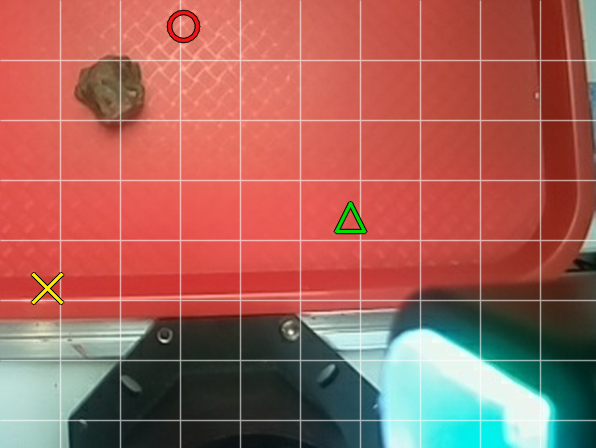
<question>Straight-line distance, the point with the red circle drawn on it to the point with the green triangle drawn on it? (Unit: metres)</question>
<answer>0.129m</answer>
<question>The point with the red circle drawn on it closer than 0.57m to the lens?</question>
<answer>Yes.</answer>
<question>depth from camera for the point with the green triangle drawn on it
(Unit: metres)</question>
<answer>About 0.298m from the camera.</answer>
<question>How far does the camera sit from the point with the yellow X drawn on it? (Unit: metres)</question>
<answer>Looks like 0.261m.</answer>
